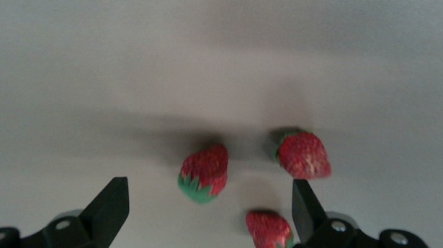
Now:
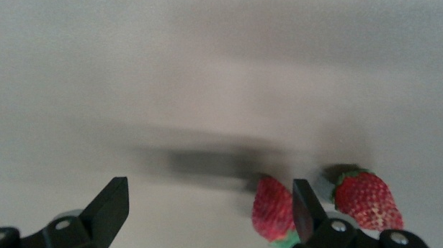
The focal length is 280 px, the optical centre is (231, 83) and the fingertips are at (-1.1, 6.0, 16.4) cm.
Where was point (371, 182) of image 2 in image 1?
[306, 138]
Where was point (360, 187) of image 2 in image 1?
[297, 143]
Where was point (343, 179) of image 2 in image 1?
[284, 138]
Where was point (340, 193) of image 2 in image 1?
[282, 150]
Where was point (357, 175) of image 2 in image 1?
[296, 134]
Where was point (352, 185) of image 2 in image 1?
[291, 142]
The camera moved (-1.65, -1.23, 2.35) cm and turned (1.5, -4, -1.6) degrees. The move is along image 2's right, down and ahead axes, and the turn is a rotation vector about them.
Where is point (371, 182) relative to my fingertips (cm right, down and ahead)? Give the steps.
Match in image 1: (306, 138)
Lens distortion: small
Corrected for the turn = (306, 138) rotated by (-1.5, 4, 1.6) degrees = (326, 149)
Parallax in x = 326 − 371 = -45 px
Pixels from centre = 326 − 231 = 95 px
Depth = (focal length × move right − pixels from centre × move ahead) ÷ parallax = (280 × (-1.65) − 95 × 2.35) ÷ (-45) = (-462 − 223.25) ÷ (-45) = -685.25 ÷ (-45) = 15.2 cm
Right of the camera = (x − centre x) × depth ÷ focal length = (371 − 231) × 15.2 ÷ 280 = 7.6 cm
Down from the camera = (y − centre y) × depth ÷ focal length = (182 − 83) × 15.2 ÷ 280 = 5.4 cm
Offset = (right, down, depth) − fingertips = (7.6, 5.4, 15.2) − (-1.1, 6.0, 16.4) = (8.7, -0.6, -1.2) cm
Between the fingers? no
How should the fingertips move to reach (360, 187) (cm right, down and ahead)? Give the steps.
Match in image 1: (297, 143)
Lens distortion: small
Corrected for the turn = (297, 143) rotated by (-1.5, 4, 1.6) degrees = (317, 154)
Parallax in x = 317 − 360 = -43 px
Pixels from centre = 317 − 231 = 86 px
Depth = (focal length × move right − pixels from centre × move ahead) ÷ parallax = (280 × (-1.65) − 86 × 2.35) ÷ (-43) = (-462 − 202.1) ÷ (-43) = -664.1 ÷ (-43) = 15.4 cm
Right of the camera = (x − centre x) × depth ÷ focal length = (360 − 231) × 15.4 ÷ 280 = 7.1 cm
Down from the camera = (y − centre y) × depth ÷ focal length = (187 − 83) × 15.4 ÷ 280 = 5.7 cm
Offset = (right, down, depth) − fingertips = (7.1, 5.7, 15.4) − (-1.1, 6.0, 16.4) = (8.2, -0.3, -1.0) cm
Between the fingers? no
